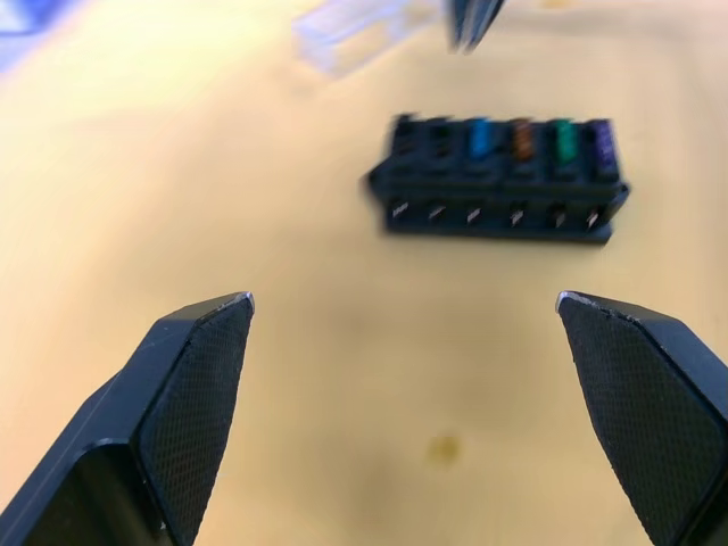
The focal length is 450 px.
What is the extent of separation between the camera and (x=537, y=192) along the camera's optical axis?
169 mm

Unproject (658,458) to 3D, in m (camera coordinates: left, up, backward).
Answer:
(-0.046, -0.030, -0.068)

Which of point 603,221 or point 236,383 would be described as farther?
point 603,221

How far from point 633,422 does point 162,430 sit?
0.075 meters

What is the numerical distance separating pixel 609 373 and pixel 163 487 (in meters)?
0.077

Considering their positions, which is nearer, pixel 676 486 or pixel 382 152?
pixel 676 486

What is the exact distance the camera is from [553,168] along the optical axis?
166mm

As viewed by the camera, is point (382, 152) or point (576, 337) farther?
point (382, 152)

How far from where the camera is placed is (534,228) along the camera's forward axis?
0.177 meters

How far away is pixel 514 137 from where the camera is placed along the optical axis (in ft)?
0.578

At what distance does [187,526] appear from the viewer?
68 mm

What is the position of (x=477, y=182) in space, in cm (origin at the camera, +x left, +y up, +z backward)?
(-4.3, 3.2, -17.0)

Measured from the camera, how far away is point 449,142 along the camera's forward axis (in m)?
0.180

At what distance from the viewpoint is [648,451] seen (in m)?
0.070

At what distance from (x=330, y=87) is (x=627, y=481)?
0.765ft

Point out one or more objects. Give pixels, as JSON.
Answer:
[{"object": "clear cover", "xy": [347, 23]}]

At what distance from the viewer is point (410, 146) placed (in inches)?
7.10

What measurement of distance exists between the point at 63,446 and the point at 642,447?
0.086 m
